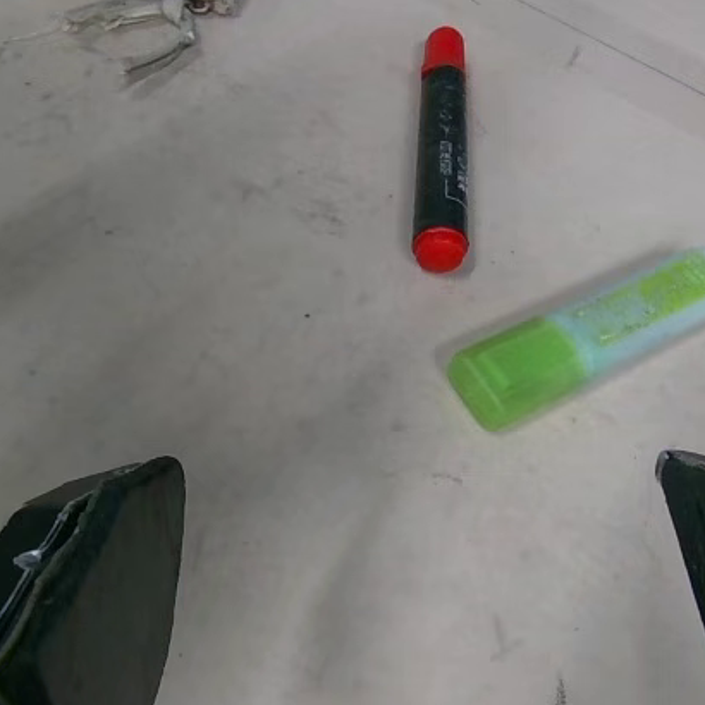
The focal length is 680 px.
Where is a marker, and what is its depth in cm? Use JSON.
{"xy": [442, 145], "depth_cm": 23.5}
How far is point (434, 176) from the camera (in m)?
0.23
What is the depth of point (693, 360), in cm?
20.7
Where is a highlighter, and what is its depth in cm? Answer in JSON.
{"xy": [595, 336], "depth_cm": 20.5}
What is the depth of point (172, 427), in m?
0.18
